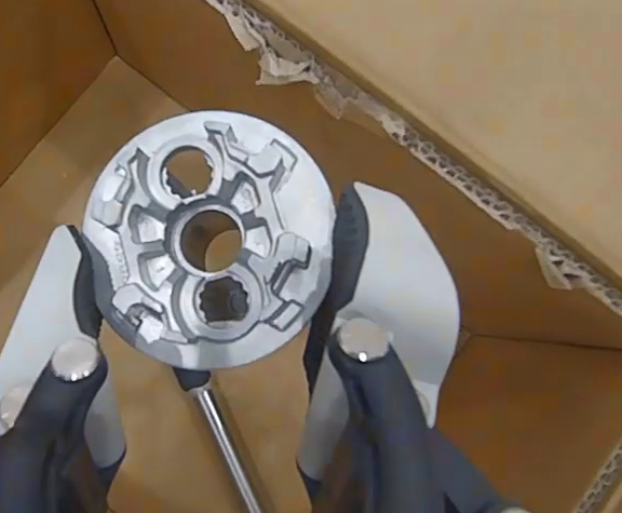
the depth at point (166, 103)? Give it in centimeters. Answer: 31.9 centimeters
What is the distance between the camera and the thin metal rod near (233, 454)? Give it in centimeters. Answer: 29.7 centimeters
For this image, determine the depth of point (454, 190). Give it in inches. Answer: 7.5 inches
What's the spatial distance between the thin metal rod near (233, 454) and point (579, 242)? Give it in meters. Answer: 0.208 meters
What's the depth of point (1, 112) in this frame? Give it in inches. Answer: 9.8 inches
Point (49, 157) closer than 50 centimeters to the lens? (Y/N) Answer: Y
